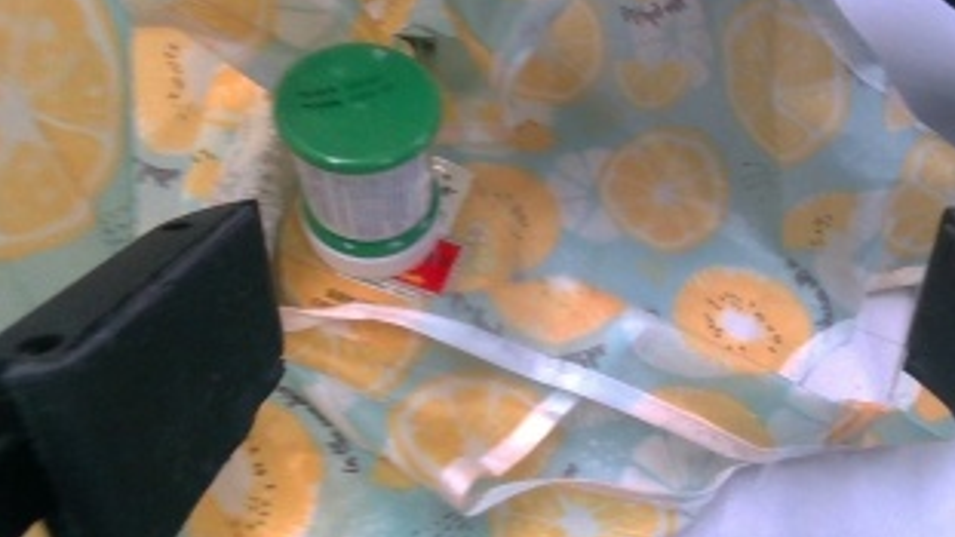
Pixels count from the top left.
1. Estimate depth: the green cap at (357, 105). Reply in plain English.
Around 16 centimeters.
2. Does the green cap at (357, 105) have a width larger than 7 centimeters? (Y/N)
N
